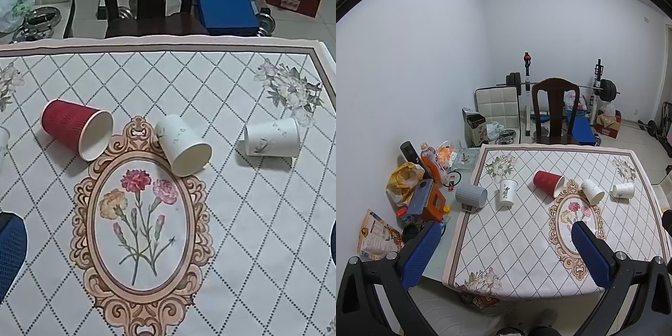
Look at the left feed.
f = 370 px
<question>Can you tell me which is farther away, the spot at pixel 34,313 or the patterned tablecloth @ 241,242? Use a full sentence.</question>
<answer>From the camera's viewpoint, the farther of the spot at pixel 34,313 and the patterned tablecloth @ 241,242 is the patterned tablecloth @ 241,242.</answer>
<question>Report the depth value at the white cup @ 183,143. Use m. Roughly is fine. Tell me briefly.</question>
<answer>The depth of the white cup @ 183,143 is 0.58 m.</answer>
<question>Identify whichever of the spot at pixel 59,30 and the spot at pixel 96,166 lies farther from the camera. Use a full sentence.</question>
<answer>Ranking the spot at pixel 59,30 and the spot at pixel 96,166 by depth, the farther comes out as the spot at pixel 59,30.</answer>
